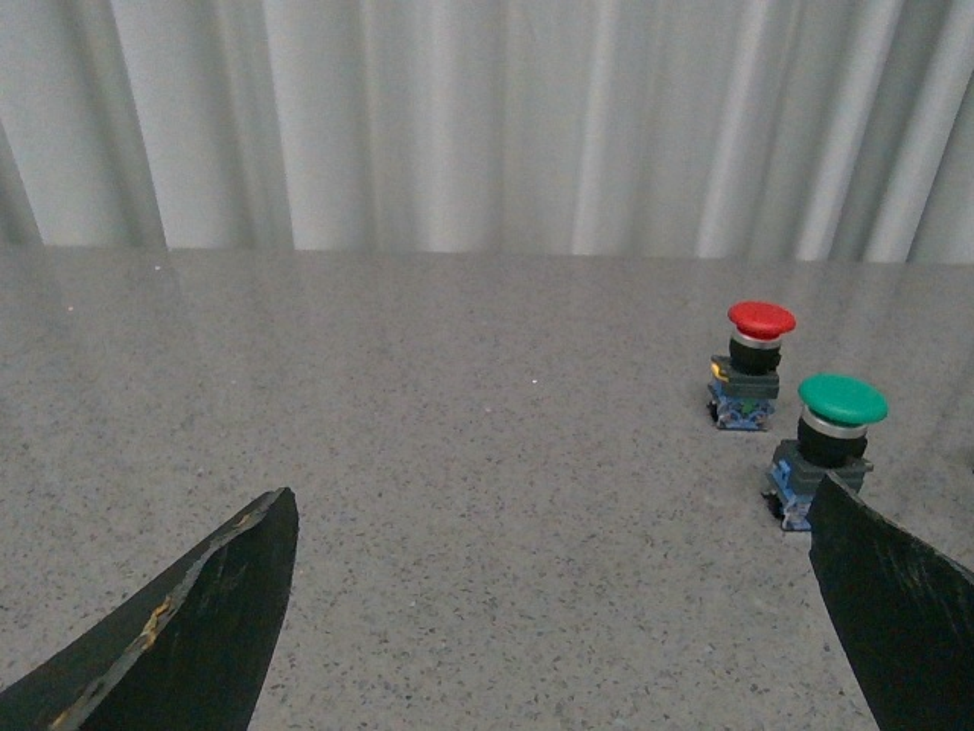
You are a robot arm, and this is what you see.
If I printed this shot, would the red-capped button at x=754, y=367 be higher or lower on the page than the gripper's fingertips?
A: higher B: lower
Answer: A
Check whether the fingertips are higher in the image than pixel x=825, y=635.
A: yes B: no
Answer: A
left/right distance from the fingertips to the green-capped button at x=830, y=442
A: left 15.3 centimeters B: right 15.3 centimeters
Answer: B
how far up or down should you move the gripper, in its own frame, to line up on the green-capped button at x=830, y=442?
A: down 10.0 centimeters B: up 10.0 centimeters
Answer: A
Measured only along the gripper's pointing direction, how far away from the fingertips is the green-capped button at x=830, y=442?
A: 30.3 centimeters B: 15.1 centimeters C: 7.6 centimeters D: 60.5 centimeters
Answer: B
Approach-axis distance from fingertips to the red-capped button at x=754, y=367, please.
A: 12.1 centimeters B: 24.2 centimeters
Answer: B
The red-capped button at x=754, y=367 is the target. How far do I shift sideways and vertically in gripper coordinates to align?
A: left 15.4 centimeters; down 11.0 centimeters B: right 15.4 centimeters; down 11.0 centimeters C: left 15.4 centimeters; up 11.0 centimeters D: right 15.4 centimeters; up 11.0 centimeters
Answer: B
